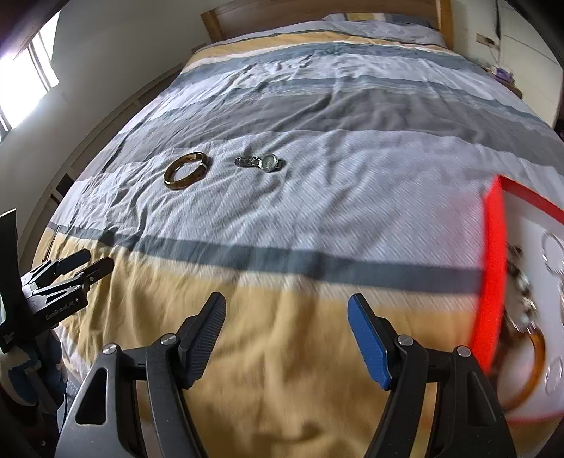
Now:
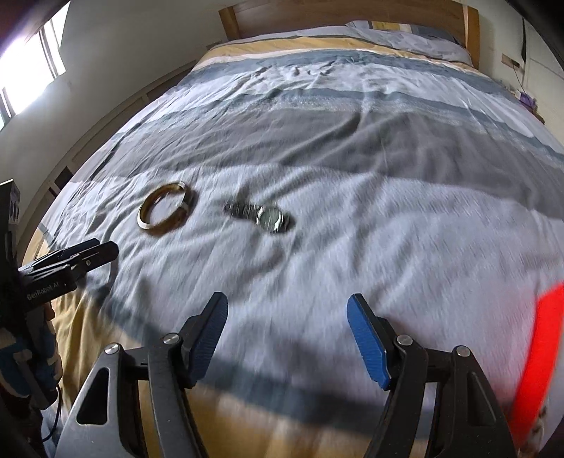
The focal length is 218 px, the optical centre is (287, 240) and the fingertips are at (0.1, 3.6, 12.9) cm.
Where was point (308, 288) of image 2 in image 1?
[298, 196]
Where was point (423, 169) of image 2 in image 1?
[376, 124]
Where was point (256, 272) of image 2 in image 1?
[262, 193]
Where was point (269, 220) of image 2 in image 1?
[268, 163]
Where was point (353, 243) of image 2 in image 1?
[326, 169]
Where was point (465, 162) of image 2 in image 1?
[413, 117]
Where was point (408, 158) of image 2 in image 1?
[365, 118]
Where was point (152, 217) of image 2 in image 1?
[175, 178]
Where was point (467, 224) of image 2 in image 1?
[410, 152]
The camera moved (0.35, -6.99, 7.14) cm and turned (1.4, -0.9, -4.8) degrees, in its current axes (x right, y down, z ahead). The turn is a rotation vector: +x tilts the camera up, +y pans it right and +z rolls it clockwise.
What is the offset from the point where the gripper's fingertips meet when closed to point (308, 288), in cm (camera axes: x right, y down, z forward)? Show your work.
Same point in image 1: (298, 196)
Lens distortion: small
Without the rotation = (298, 196) rotated by (-1.4, 0.9, 4.8) degrees = (305, 203)
Shift in y = 203 - 288 = -85 px
Pixels from centre = 203 - 240 = -37 px
Depth = (focal length * move down - pixels from centre * move ahead) / shift = (218 * (-6.99) - (-37) * 7.14) / (-85) = (-1523.82 - (-264.18)) / (-85) = -1259.64 / (-85) = 14.8 cm
Right of the camera ≈ 1.5 cm
Down from the camera ≈ 3.4 cm
From the fingertips = (right, down, depth) - fingertips = (1.5, 3.4, 14.8) - (0.1, 3.6, 12.9) = (1.4, -0.2, 1.9) cm
Is that point where the fingertips would close? no
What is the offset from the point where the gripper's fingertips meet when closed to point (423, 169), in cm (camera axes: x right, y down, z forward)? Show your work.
Same point in image 1: (376, 124)
Lens distortion: too large to triangulate
Depth by eye ≈ 17.6 cm
Right of the camera ≈ 13.4 cm
Down from the camera ≈ -6.9 cm
From the fingertips = (right, down, depth) - fingertips = (13.4, -6.9, 17.6) - (0.1, 3.6, 12.9) = (13.3, -10.5, 4.7) cm
Is that point where the fingertips would close? no
